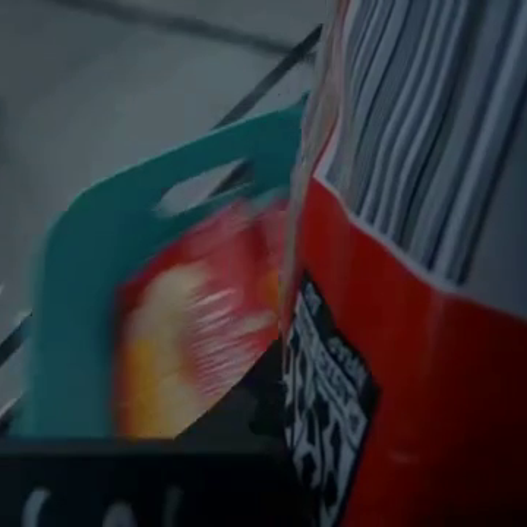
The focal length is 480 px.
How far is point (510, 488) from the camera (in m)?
0.040
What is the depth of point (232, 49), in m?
2.137
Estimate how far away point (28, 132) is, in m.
2.069
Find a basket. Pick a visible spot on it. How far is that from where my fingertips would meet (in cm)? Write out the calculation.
Where the fingertips would meet: at (325, 350), depth ≈ 11.0 cm
Basket: at (110, 232), depth ≈ 27.5 cm
Ahead = object depth - fingertip depth = 27.5 - 11.0 = 16.5 cm
Right of the fingertips ≈ -10.9 cm
Down from the fingertips ≈ -4.0 cm
Total distance = sqrt(ahead^2 + right^2 + down^2) = sqrt(16.5^2 + (-10.9)^2 + (-4.0)^2) = 20.2 cm
